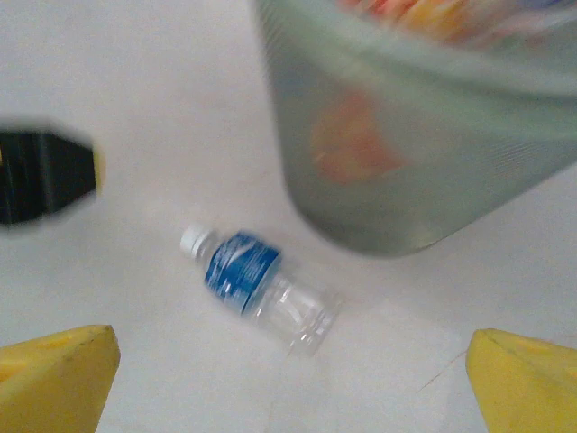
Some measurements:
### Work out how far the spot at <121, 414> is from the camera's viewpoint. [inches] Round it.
12 in

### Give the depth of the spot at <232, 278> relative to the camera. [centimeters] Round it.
30 cm

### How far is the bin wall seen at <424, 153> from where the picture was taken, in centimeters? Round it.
15 cm

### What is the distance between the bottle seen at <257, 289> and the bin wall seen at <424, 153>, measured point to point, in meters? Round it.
0.20 m

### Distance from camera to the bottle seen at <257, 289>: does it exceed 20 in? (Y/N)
N

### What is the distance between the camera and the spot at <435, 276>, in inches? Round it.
14 in

